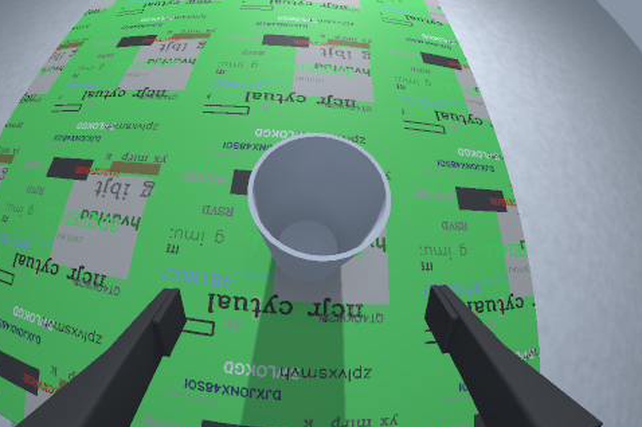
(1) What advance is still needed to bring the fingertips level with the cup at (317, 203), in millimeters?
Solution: 173 mm.
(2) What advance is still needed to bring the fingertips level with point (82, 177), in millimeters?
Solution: 212 mm.
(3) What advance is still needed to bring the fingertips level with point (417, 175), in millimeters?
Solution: 240 mm.
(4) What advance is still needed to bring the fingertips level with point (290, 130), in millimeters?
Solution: 270 mm.
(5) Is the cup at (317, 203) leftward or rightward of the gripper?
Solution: Right.
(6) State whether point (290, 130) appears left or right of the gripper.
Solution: Left.
